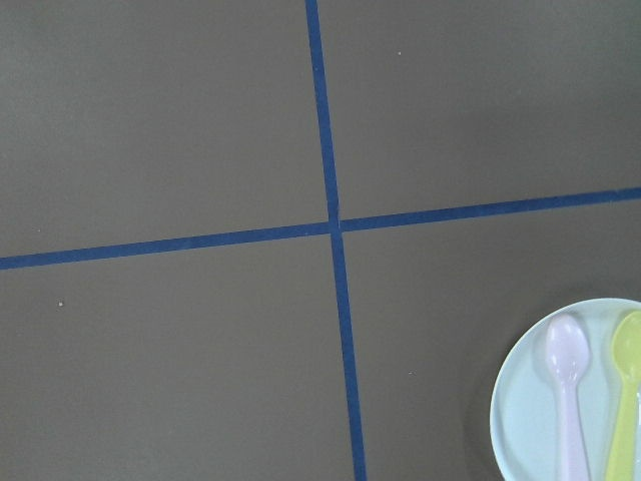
How far is the spot at pixel 576,188 to the spot at pixel 378,102, in meters? No need to be exact. Digits only.

0.18

How far into the scene is the spot at pixel 75,349, counting from the camera, in meters? No need to be exact. Digits only.

0.39

Under 0.82 m from the camera, the spot at pixel 358,212? Answer yes or no.

yes

